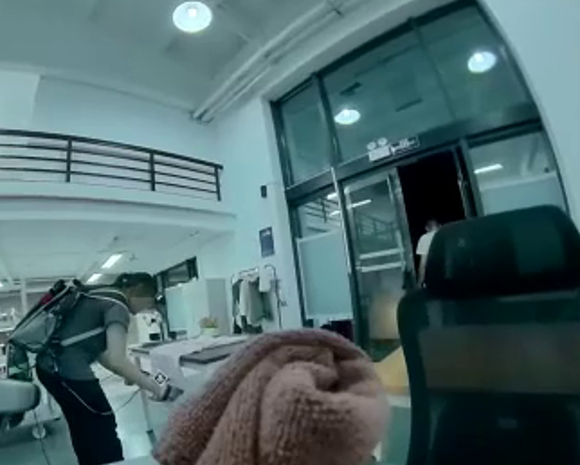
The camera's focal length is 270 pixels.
What's the z-distance of pixel (292, 204) from the camera (metres)? Answer: 4.41 metres
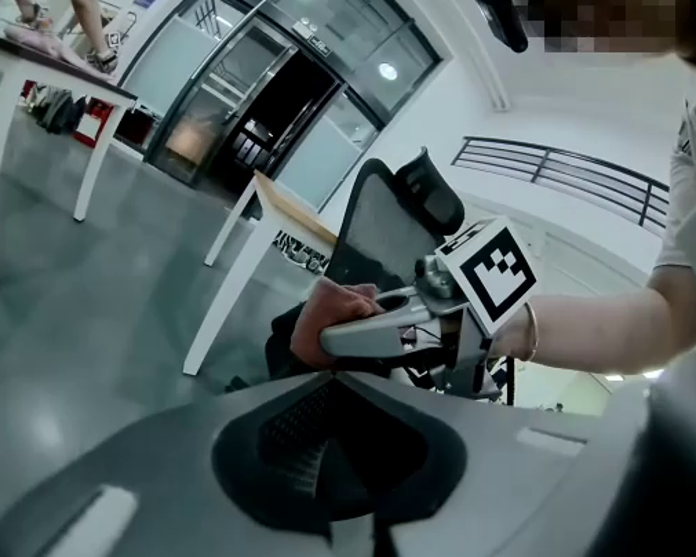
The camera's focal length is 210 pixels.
What's the z-distance of pixel (236, 338) from the camera (metres)? Answer: 0.97 metres
